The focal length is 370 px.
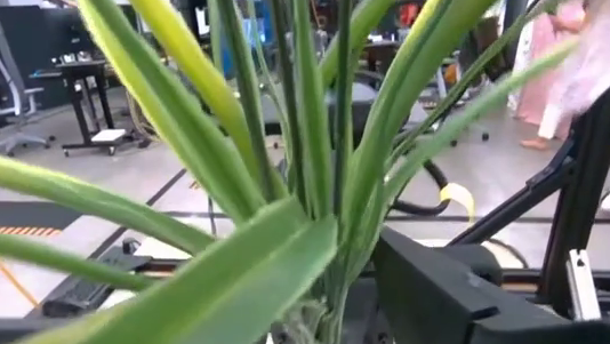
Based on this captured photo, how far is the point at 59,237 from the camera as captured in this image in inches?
96.04

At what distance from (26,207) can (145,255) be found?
2898mm

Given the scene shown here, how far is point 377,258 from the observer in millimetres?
101

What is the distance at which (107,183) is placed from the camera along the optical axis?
10.100ft

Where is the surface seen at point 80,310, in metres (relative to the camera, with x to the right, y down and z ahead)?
(-0.361, 0.222, 0.568)

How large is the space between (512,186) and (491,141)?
1.022 metres

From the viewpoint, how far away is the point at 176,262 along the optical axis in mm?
685

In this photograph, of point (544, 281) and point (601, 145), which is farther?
point (544, 281)

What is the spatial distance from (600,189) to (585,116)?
10.1cm

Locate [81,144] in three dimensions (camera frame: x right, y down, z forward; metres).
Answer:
(-2.345, -0.288, 3.784)

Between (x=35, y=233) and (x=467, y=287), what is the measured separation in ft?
10.235

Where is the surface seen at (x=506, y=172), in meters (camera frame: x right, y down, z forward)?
(1.594, 0.002, 2.983)

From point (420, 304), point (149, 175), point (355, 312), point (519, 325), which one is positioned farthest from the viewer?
point (149, 175)

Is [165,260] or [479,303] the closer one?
[479,303]

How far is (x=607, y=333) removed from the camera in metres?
0.037

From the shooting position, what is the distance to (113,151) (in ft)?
12.366

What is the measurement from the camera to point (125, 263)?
683 mm

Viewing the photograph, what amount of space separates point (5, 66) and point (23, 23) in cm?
54.4

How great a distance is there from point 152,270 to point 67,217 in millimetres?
2516

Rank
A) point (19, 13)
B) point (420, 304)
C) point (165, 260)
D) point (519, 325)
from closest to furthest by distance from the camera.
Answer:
point (519, 325)
point (420, 304)
point (165, 260)
point (19, 13)

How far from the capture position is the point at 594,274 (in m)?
0.585

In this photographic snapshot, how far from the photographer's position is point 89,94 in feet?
12.860

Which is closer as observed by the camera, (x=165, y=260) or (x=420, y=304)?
(x=420, y=304)
